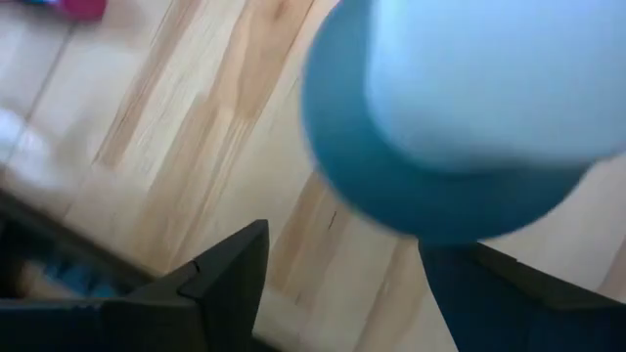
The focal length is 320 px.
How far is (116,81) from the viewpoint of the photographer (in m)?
0.20

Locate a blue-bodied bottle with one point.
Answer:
[460,117]

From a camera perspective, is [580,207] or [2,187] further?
[2,187]

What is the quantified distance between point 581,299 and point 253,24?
20.3 centimetres

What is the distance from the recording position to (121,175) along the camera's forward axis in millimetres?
204

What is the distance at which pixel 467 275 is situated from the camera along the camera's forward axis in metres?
0.08

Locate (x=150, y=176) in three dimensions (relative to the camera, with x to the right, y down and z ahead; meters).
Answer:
(-0.106, -0.002, 0.202)

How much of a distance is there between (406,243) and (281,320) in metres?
0.09

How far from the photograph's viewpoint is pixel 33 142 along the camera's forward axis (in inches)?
8.27

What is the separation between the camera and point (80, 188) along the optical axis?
0.21 metres

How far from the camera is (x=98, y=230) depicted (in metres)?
0.20

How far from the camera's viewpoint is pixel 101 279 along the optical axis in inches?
7.20

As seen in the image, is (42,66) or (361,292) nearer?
(361,292)

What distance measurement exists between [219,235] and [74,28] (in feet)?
0.55

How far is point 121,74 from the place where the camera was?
205 millimetres

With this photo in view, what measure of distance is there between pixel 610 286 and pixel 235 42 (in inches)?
10.23

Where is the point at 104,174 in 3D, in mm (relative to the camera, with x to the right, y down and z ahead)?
(-138, -3, 205)
